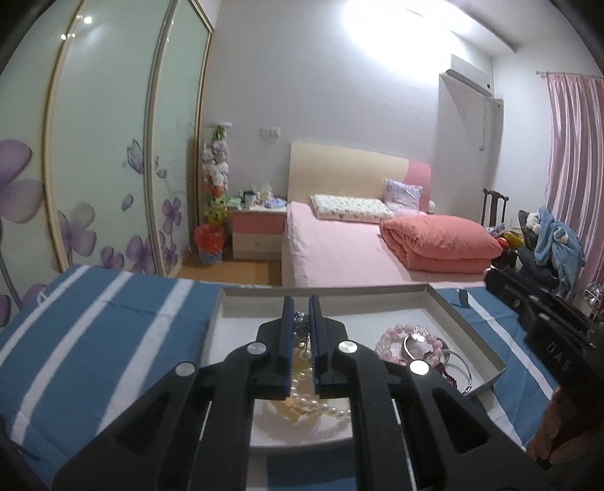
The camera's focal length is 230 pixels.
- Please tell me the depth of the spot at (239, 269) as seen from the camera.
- 1.83m.
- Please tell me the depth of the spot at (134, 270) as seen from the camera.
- 1.08m.
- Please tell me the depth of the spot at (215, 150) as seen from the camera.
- 1.73m.
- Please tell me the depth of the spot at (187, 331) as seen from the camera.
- 0.25m.
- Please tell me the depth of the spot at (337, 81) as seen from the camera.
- 1.75m.
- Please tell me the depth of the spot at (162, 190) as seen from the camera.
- 1.34m.
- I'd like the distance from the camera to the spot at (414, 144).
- 2.02m.
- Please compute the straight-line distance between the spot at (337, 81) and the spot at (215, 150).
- 1.29m.
